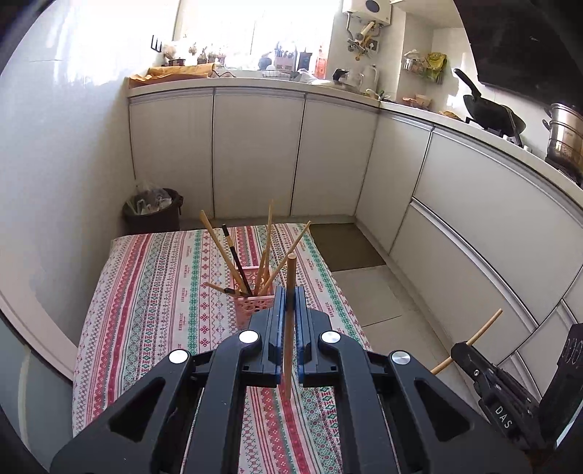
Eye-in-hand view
* **the point at x=400, y=161 to the point at x=145, y=276 depth separation (meters):** 0.44
* **the point at x=361, y=245 behind the point at x=331, y=151 (depth) (meters):** 0.18
* **the point at x=142, y=92 depth estimate (meters):** 0.63
